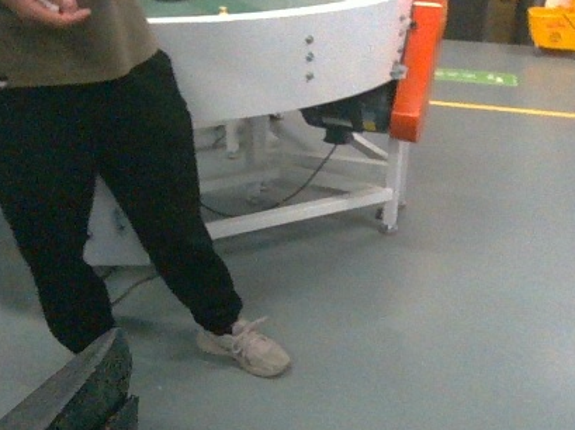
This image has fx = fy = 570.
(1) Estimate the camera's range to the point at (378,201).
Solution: About 195 cm.
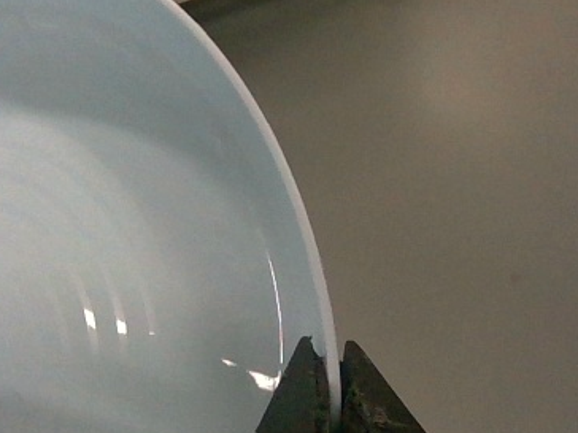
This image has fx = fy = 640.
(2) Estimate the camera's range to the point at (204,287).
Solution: About 12 cm.
